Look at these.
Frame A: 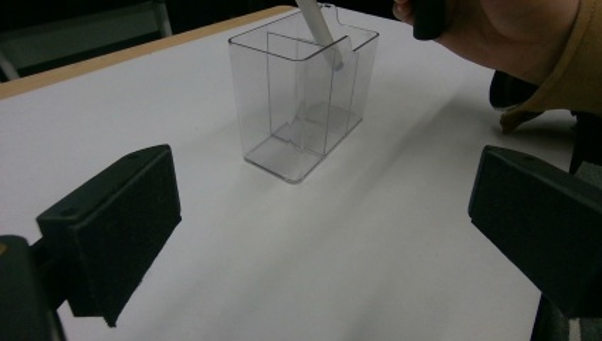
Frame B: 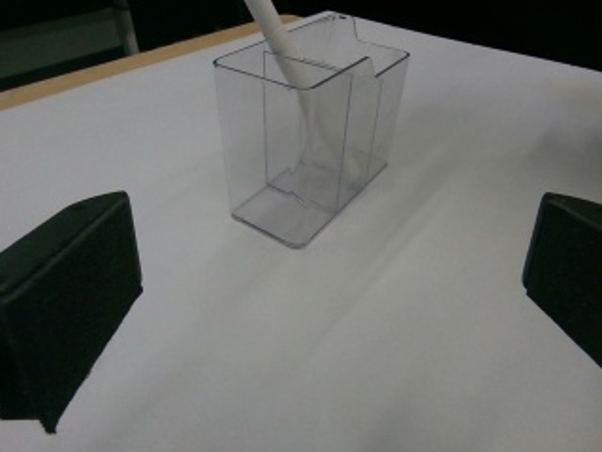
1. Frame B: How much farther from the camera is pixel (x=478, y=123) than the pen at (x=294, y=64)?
~15.1 cm.
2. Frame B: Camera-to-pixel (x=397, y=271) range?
~24.2 cm.
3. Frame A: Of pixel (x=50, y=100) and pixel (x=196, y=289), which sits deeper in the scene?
Pixel (x=50, y=100).
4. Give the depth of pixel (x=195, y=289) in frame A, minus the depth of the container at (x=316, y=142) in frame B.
-3.4 cm.
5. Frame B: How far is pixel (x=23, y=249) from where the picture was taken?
~6.8 cm.
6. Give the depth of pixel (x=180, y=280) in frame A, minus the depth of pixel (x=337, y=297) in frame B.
-4.1 cm.
